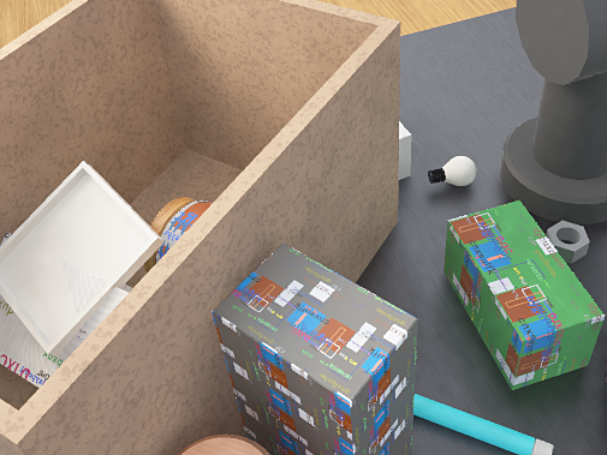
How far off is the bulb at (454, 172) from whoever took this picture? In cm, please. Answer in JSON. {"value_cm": 70.3}
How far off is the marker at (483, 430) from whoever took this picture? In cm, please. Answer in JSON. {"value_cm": 53.6}
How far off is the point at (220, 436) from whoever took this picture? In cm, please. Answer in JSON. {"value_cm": 44.6}
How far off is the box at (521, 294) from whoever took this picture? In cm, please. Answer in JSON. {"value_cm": 54.6}
